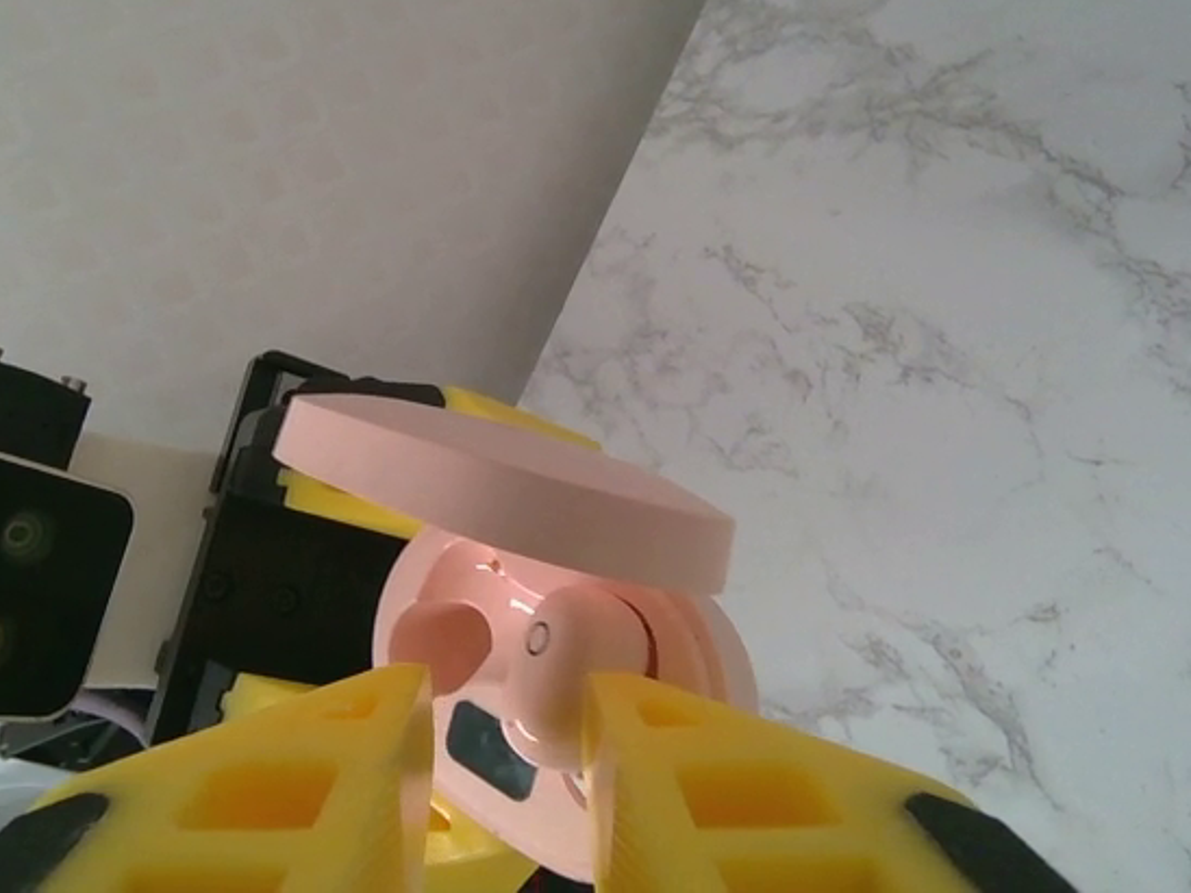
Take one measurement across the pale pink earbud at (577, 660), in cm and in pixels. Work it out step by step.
Real size ≈ 2.1 cm
Endpoints: (515, 747), (622, 600)
Size in the image = √((622 - 515)² + (747 - 600)²) = 182 px
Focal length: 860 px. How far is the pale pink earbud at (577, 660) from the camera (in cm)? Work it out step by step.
Distance from the camera = focal length × real size / size in the image = 860 × 2.1 / 182 = 9.9 cm
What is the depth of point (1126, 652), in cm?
34.6
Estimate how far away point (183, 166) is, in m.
0.64
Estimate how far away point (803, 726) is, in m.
0.46
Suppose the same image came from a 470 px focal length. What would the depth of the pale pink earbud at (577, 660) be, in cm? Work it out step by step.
Distance from the camera = focal length × real size / size in the image = 470 × 2.1 / 182 = 5.4 cm
